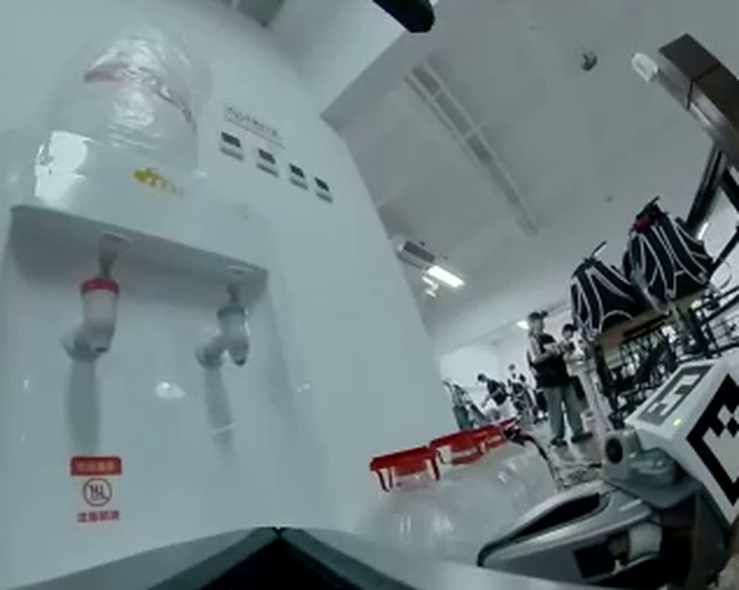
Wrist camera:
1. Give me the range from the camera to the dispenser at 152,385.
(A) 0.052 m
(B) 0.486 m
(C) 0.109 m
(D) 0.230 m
D
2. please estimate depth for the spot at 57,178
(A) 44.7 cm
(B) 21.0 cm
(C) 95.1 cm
B
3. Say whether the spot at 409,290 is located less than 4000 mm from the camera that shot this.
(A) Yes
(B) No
A
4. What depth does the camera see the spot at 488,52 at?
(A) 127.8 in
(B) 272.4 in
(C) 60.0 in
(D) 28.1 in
A
